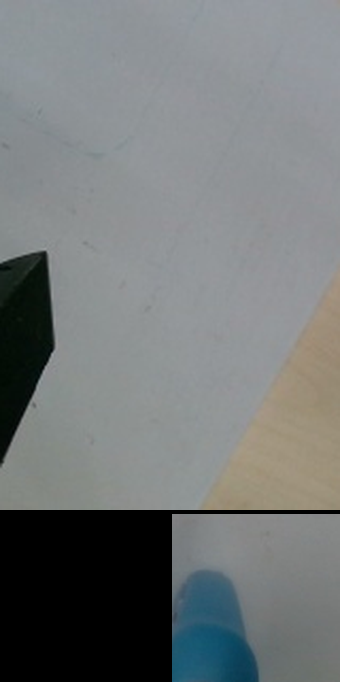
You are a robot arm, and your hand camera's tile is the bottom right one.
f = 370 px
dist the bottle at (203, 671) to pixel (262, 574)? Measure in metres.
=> 0.181
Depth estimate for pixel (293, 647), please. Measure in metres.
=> 0.347
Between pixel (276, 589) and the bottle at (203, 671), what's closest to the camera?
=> bottle at (203, 671)
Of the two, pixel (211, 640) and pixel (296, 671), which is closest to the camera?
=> pixel (211, 640)
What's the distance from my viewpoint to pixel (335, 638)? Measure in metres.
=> 0.351
